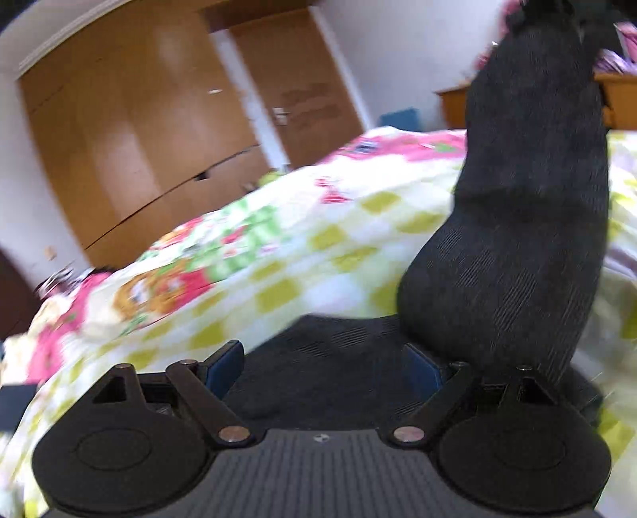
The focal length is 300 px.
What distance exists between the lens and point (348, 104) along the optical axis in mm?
2734

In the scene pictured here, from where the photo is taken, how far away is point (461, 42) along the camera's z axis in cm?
131.2

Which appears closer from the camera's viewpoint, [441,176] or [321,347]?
[321,347]

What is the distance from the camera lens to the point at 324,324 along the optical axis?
0.877 ft

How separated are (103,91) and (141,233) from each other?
121.2 centimetres

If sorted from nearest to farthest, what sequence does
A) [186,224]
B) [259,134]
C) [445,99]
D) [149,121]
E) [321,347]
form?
[321,347]
[186,224]
[445,99]
[149,121]
[259,134]

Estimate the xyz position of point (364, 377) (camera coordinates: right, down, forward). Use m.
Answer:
(0.033, 0.077, 0.213)

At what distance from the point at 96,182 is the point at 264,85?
174.8cm

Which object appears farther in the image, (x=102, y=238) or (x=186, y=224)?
(x=102, y=238)

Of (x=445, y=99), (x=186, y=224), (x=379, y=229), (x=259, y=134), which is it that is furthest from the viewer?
(x=259, y=134)

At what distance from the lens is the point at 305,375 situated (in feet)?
0.773

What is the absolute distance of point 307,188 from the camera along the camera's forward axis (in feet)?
2.505

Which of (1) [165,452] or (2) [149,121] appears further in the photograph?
(2) [149,121]

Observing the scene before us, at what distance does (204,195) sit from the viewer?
80.58 inches

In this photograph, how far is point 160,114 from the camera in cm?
172.3

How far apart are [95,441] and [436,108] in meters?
2.474

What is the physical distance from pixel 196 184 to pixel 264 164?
53.8 cm

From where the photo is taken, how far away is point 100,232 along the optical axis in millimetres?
1824

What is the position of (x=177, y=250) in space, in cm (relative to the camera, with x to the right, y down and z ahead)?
(-46.7, -7.9, 89.6)

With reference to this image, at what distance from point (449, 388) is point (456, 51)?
85.98 inches

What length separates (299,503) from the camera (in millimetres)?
41

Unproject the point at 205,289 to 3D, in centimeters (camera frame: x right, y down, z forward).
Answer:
(-21.1, 2.7, 51.7)

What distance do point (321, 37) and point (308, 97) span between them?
30.32 inches
